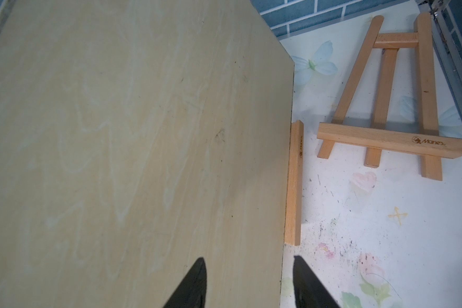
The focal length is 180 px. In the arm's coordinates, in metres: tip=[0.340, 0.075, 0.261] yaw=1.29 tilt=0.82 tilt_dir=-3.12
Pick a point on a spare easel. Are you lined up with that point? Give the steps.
Spare easel: pixel (381, 103)
Where the gripper would land if it went straight down: (284, 238)
Error right in the image ≈ 0.181 m
Error up in the image ≈ 0.214 m
Image right, in the arm's axes = (cos(yaw), sin(yaw)) = (cos(1.29), sin(1.29)) = (0.277, 0.961)
Image up, in the arm's axes = (-sin(yaw), cos(yaw)) = (-0.961, 0.277)
Move = error right × image right + error up × image up = 0.181 × (0.277, 0.961) + 0.214 × (-0.961, 0.277) = (-0.156, 0.233) m
Goal = tip + move = (0.340, 0.075) + (-0.156, 0.233) = (0.184, 0.308) m
Length of the move = √((-0.156)² + 0.233²) = 0.280 m
Lined up (within 0.02 m)? 0.280 ≥ 0.02, so no
